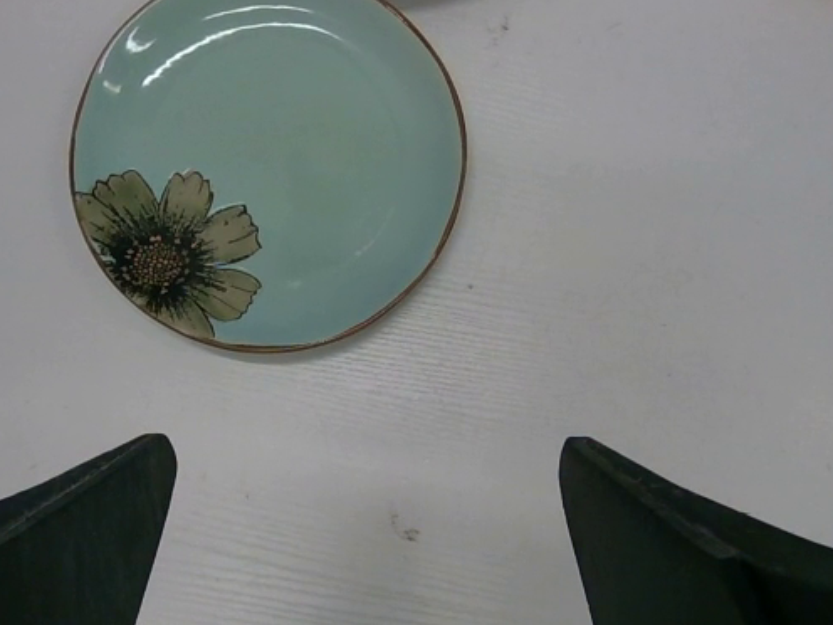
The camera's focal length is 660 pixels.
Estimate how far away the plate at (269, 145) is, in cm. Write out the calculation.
Actual span ≈ 19.6 cm
Edge pixels: (71, 158), (466, 158)
Span in the image = 466 − 71 = 395 px
Depth = focal length × actual span ÷ span in the image = 660 × 19.6 ÷ 395 = 32.7 cm
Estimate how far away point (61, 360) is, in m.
0.33
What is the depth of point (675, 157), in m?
0.34
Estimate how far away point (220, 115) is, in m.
0.34
